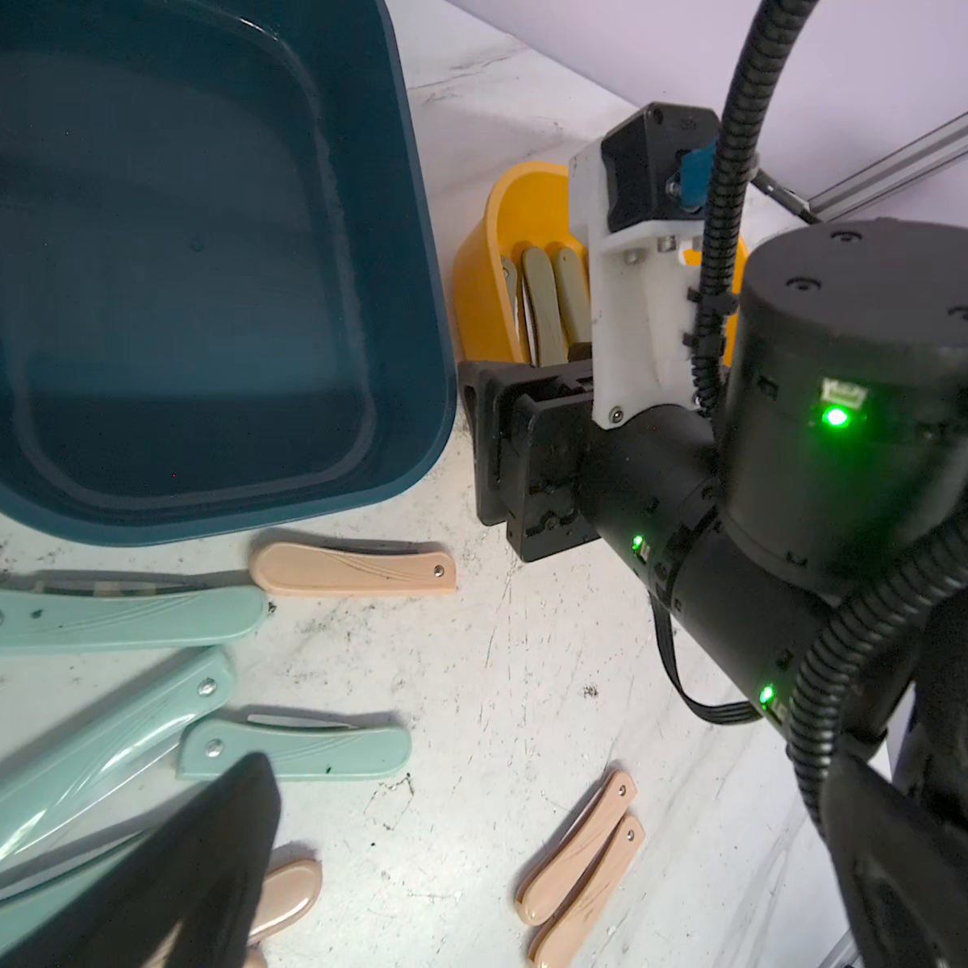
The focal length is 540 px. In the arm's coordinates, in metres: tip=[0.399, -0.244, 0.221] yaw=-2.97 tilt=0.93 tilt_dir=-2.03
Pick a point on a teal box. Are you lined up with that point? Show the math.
Teal box: at (173, 293)
Where the gripper would land if lowered straight down: (287, 681)
Gap right in the image ≈ -0.064 m
Gap up in the image ≈ 0.155 m
Image right, in the arm's axes = (cos(yaw), sin(yaw)) = (cos(-2.97), sin(-2.97)) = (-0.985, -0.171)
Image up, in the arm's axes = (-sin(yaw), cos(yaw)) = (0.171, -0.985)
Move = gap right × image right + gap up × image up = -0.064 × (-0.985, -0.171) + 0.155 × (0.171, -0.985) = (0.090, -0.142) m
Goal = tip + move = (0.399, -0.244) + (0.090, -0.142) = (0.489, -0.386) m
Length of the move = √(0.090² + (-0.142)²) = 0.168 m
Lined up (within 0.02 m)? 0.168 ≥ 0.02, so no
